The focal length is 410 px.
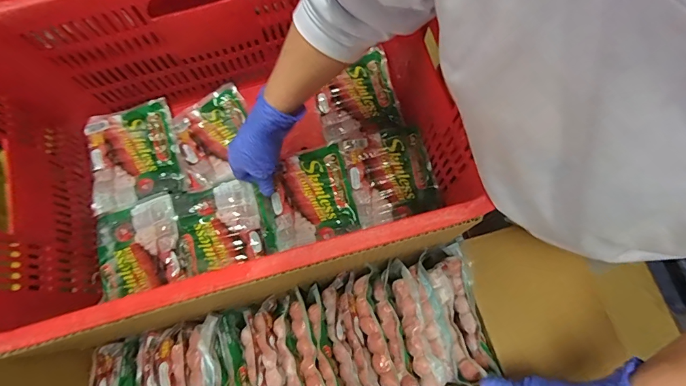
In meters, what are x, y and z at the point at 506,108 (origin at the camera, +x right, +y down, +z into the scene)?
(0.096, -0.050, 0.242)

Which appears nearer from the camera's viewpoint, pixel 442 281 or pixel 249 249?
pixel 442 281

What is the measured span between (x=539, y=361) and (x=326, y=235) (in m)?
0.296

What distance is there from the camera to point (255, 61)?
61.4cm

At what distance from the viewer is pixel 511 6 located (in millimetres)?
199

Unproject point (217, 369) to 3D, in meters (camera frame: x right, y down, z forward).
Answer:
(-0.145, 0.204, 0.477)

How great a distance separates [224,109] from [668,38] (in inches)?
23.53

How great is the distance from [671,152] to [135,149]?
2.064 feet

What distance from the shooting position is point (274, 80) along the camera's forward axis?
1.412 feet

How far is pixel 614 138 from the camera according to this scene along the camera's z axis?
0.198 metres

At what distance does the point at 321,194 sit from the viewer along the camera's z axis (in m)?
0.589

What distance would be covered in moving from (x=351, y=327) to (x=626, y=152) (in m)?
0.361

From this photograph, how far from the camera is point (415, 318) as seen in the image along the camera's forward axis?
1.558 ft

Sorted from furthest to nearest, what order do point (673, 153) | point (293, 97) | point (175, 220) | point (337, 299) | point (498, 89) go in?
point (175, 220) > point (337, 299) > point (293, 97) > point (498, 89) > point (673, 153)

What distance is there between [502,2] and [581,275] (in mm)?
441

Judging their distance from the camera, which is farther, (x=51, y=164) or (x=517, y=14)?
(x=51, y=164)

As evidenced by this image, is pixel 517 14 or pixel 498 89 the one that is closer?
pixel 517 14

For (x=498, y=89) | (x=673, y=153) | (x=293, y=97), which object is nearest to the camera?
(x=673, y=153)

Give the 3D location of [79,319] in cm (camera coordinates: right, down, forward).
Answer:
(-22.4, 10.7, 35.1)

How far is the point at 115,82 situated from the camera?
0.578m

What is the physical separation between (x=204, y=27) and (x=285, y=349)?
411mm

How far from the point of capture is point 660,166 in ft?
0.622

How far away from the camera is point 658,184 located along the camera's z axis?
0.653ft
